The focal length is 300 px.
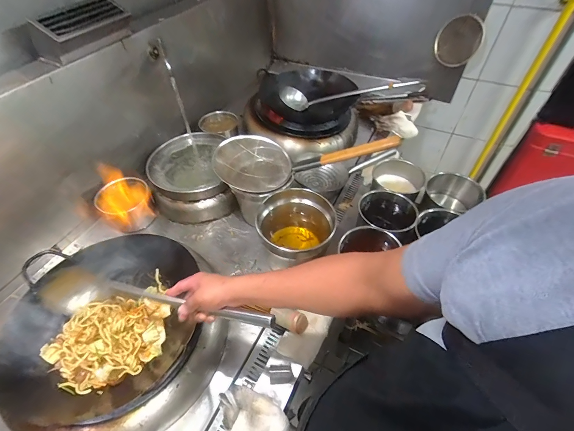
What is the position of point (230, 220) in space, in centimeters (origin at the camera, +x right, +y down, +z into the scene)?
(-21.3, 1.9, 110.3)

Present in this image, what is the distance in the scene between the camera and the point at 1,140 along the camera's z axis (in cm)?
83.1

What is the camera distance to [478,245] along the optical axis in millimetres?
249

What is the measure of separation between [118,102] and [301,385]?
114.1 centimetres

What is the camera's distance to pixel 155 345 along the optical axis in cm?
69.0

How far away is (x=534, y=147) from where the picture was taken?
1.36 metres

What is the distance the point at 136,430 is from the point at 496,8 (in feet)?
5.46

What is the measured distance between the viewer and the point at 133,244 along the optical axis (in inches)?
31.16

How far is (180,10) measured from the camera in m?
1.26

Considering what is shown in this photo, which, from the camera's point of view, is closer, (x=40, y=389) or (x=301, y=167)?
(x=40, y=389)

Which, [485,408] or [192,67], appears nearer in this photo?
[485,408]

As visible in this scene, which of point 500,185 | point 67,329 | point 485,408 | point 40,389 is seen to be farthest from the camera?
point 500,185

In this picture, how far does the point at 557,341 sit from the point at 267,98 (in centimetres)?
122.6

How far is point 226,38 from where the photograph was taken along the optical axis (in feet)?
4.83

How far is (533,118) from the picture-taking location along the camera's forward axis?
1.32 meters

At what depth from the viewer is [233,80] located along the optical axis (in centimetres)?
171.8

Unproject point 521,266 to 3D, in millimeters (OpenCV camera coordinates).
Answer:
(171, 38, 216)

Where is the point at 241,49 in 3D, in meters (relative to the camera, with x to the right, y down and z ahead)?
(-0.248, -0.913, 1.621)

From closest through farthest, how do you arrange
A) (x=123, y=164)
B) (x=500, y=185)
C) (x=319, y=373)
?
(x=319, y=373)
(x=123, y=164)
(x=500, y=185)

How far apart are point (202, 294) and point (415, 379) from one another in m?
0.40

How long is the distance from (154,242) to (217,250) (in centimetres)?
26.6

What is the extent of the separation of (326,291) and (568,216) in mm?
329

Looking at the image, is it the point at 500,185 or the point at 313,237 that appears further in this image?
the point at 500,185
